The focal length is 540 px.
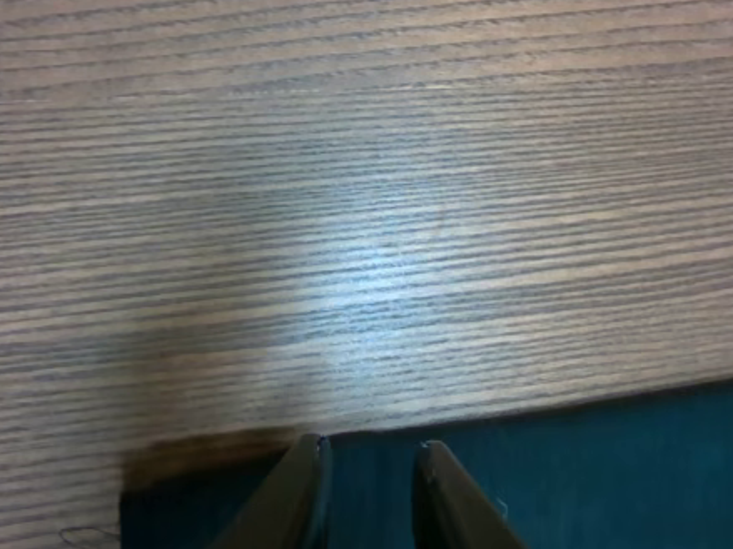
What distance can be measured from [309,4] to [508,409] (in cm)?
16.7

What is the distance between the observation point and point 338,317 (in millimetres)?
194

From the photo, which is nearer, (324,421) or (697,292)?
(324,421)

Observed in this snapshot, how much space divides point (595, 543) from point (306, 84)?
20.2 cm

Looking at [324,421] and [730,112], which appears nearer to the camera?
[324,421]

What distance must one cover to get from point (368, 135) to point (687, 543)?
200 millimetres

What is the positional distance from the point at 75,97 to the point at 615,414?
22.7 centimetres

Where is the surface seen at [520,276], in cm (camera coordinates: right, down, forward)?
(5.8, 0.1, 20.5)

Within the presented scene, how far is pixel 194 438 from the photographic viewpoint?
184 mm

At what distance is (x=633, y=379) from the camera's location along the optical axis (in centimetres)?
21.0

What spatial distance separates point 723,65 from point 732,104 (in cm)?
1.7

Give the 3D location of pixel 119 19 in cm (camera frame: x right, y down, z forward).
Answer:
(-8.6, -8.9, 18.8)

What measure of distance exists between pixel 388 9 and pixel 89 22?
4.17 inches

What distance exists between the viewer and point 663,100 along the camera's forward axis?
0.721 ft

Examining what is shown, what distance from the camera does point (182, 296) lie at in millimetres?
186

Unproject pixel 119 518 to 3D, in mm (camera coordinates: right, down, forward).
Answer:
(-80, 80, 178)

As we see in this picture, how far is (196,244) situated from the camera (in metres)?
0.19

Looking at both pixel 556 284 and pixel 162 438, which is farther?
pixel 556 284

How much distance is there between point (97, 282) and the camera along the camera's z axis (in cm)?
18.2

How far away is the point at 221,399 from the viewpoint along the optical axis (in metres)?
0.19

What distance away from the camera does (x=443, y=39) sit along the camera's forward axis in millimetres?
206
